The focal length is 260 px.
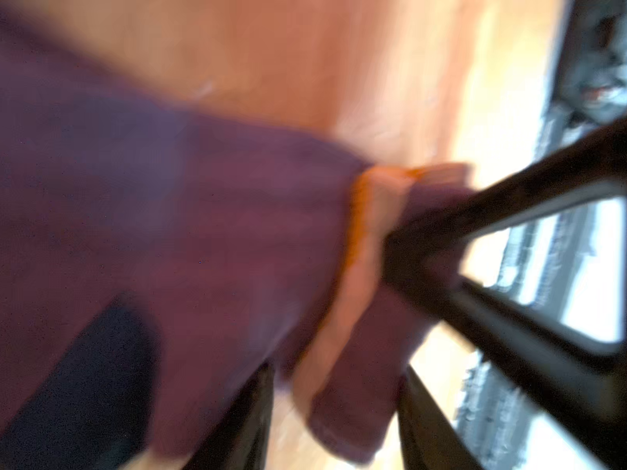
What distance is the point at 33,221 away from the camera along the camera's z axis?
6.9 centimetres

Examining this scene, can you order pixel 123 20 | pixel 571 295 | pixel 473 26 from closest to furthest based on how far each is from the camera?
pixel 123 20 → pixel 473 26 → pixel 571 295

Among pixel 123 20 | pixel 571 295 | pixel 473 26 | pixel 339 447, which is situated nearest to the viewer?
pixel 123 20

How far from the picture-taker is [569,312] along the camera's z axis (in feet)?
0.698

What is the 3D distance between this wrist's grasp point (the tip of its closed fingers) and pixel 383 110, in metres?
0.096

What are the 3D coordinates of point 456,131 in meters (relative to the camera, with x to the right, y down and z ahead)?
(0.067, -0.045, 0.118)

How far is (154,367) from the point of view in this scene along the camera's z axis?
0.088 meters

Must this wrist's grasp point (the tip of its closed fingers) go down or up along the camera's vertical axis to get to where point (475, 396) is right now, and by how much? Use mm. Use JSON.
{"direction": "down", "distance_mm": 59}

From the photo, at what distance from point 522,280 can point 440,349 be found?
3.36 inches

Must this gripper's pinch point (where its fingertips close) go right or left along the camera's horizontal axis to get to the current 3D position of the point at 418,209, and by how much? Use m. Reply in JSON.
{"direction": "right", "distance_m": 0.028}

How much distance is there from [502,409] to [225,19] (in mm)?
284

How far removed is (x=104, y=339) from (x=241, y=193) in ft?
0.180

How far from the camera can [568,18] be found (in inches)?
5.25

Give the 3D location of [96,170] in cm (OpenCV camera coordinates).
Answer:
(-5.6, -1.6, 7.1)

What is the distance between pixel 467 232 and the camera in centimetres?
6.7

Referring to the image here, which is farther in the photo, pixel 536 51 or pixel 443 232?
pixel 536 51

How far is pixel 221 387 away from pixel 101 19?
107 mm

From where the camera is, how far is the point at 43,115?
0.213ft

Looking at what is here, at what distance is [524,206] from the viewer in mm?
54

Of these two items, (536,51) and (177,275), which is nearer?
(177,275)

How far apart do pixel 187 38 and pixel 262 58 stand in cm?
2.0

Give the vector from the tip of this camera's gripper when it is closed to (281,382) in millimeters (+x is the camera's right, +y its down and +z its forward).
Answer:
(-18, 7, 13)

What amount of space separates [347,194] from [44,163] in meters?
0.085

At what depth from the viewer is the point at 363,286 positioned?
0.307 ft

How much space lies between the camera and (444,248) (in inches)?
2.90

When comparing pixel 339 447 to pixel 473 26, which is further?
pixel 473 26

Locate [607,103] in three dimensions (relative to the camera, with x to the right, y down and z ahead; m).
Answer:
(0.194, -0.081, 0.159)
